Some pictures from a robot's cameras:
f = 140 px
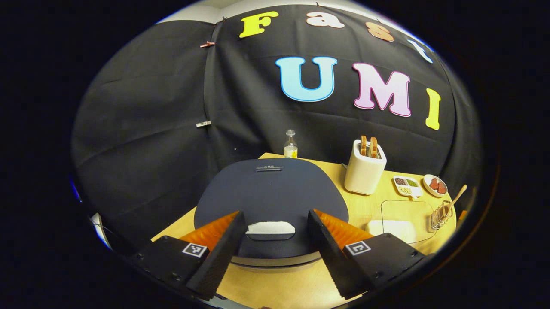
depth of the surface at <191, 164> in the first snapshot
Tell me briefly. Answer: Estimated at 29.9 inches.
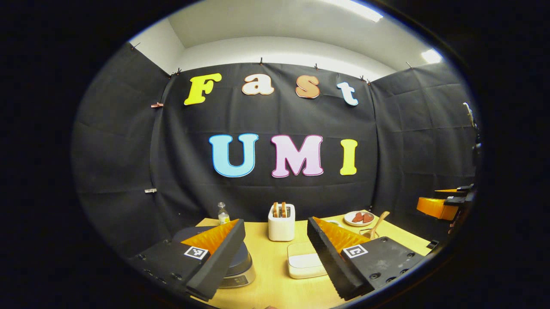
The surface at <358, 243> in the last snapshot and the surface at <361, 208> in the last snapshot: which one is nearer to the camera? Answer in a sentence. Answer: The surface at <358, 243> in the last snapshot is nearer.
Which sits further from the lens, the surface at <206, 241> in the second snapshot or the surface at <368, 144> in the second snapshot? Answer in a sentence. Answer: The surface at <368, 144> in the second snapshot is further.
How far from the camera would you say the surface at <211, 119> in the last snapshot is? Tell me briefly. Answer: About 34.1 inches.
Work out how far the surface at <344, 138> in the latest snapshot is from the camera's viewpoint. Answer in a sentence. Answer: I'd estimate 34.3 inches.
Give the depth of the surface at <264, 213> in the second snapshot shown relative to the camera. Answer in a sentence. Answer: The depth is 33.2 inches.
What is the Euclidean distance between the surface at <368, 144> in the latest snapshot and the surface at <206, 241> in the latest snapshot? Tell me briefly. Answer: approx 42.5 inches
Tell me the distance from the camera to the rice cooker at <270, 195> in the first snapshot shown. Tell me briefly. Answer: Close to 7.4 inches.
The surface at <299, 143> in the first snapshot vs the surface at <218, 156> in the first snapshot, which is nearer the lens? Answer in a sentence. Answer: Pretty sure it's the surface at <299, 143> in the first snapshot.
